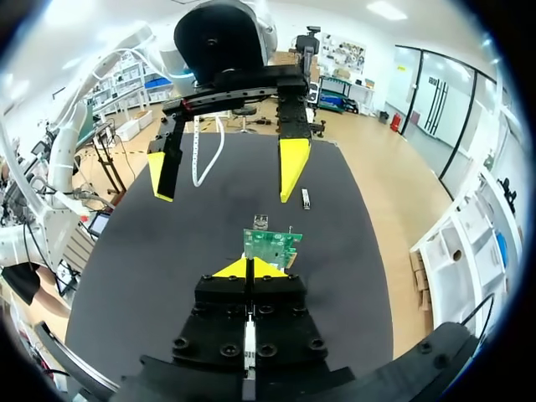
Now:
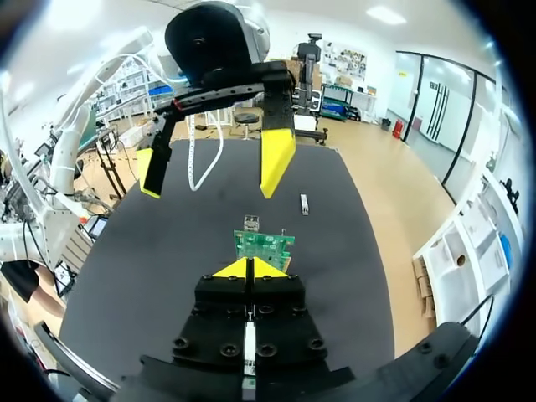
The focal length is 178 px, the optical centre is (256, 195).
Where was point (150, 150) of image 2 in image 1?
[162, 154]
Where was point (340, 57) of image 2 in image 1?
[338, 49]
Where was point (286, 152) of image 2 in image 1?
[303, 159]
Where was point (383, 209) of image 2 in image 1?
[380, 202]
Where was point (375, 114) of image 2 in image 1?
[373, 107]
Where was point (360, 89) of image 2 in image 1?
[358, 81]
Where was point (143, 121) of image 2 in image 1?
[140, 114]
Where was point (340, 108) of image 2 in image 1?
[338, 100]
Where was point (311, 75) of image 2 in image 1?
[309, 68]
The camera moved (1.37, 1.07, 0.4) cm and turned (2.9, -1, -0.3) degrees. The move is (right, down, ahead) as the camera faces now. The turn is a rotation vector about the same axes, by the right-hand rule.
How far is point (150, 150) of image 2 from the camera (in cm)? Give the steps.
Match in image 1: (162, 154)
Lens distortion: too large to triangulate
Depth by eye ≈ 11.9 cm
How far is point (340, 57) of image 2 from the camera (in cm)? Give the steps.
Match in image 1: (338, 49)
Lens distortion: too large to triangulate
Depth by eye ≈ 270.1 cm
